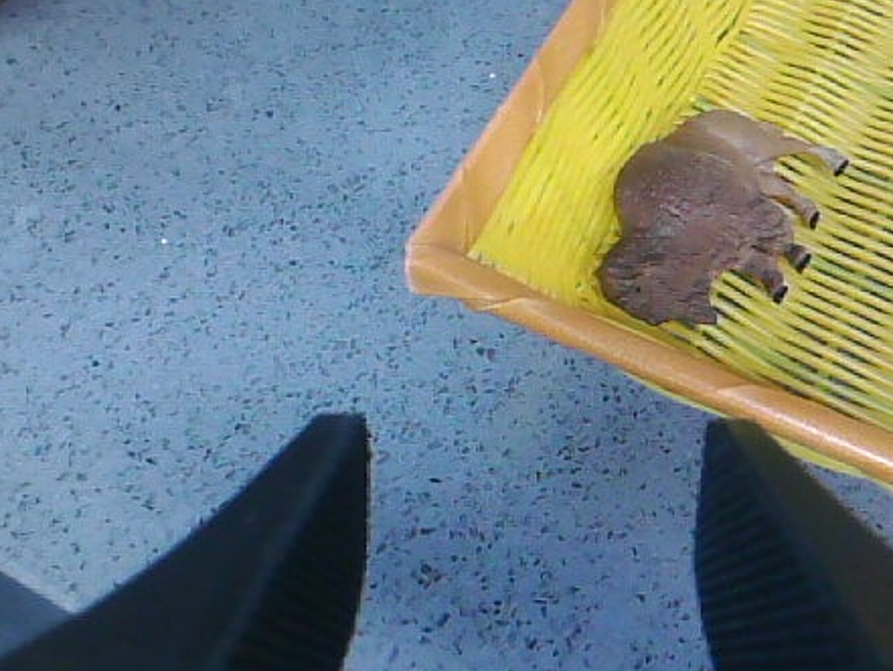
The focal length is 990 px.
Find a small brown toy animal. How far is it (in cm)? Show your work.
Location: (701, 195)
Edge pixels: (616, 186), (806, 262)
Size in pixels = √((806 - 616)² + (262 - 186)²) = 205 px
Real size ≈ 6.0 cm
Depth = focal length × real size / size in pixels = 990 × 6.0 / 205 = 29.0 cm
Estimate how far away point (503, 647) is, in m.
0.262
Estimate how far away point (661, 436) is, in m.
0.296
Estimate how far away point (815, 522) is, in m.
0.090
